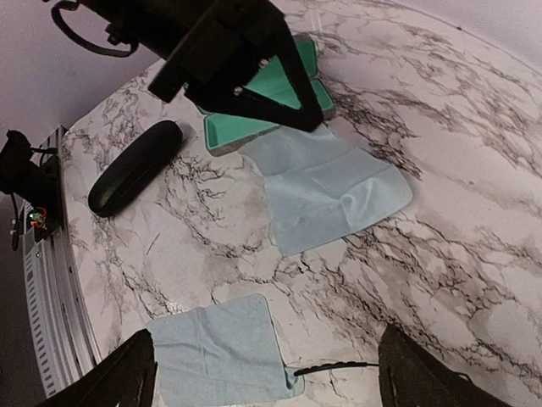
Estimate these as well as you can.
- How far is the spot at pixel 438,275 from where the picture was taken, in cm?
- 21.4cm
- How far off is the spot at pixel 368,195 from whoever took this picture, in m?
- 0.256m
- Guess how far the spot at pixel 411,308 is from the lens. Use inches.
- 8.2in
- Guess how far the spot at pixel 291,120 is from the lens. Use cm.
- 18.3cm
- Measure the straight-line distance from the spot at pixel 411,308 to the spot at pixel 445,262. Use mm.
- 51mm
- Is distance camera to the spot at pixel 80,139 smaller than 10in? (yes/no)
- No
